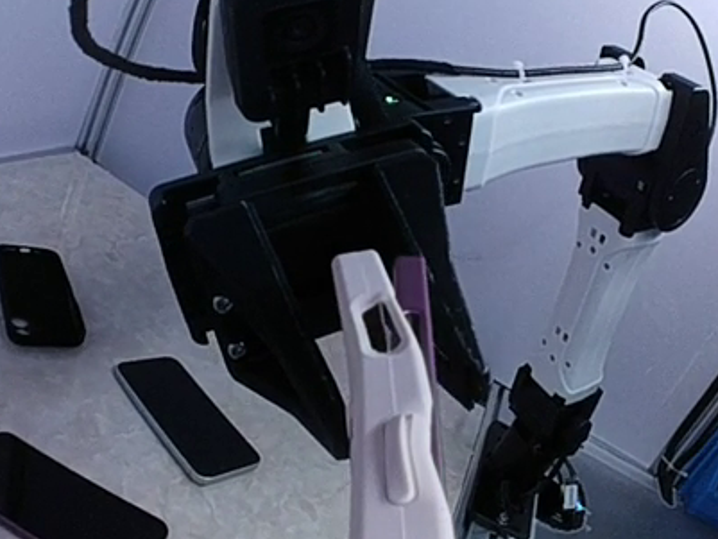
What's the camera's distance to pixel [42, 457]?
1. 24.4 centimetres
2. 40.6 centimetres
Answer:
2. 40.6 centimetres
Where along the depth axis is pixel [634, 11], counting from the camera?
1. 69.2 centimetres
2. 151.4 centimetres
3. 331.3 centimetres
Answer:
1. 69.2 centimetres
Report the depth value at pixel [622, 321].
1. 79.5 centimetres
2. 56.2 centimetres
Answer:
1. 79.5 centimetres
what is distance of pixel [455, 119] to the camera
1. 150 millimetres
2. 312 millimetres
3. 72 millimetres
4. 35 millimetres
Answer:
2. 312 millimetres
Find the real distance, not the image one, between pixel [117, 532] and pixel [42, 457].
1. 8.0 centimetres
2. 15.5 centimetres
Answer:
1. 8.0 centimetres
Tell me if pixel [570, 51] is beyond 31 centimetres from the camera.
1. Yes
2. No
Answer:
1. Yes
